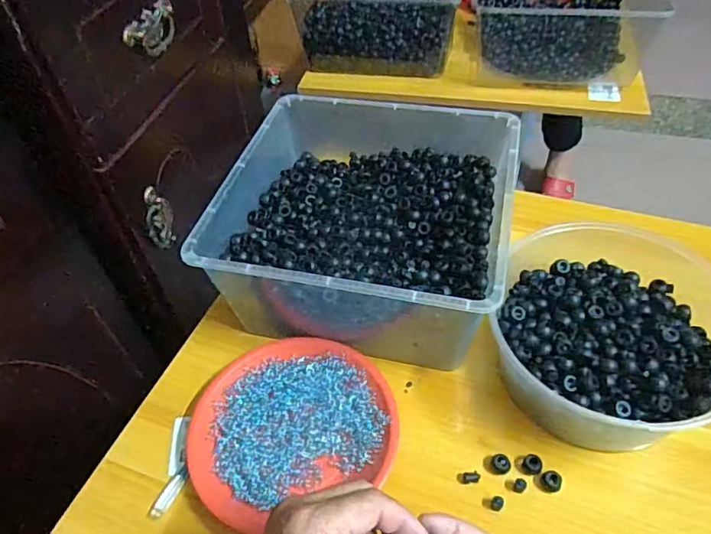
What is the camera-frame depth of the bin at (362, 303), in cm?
61.2
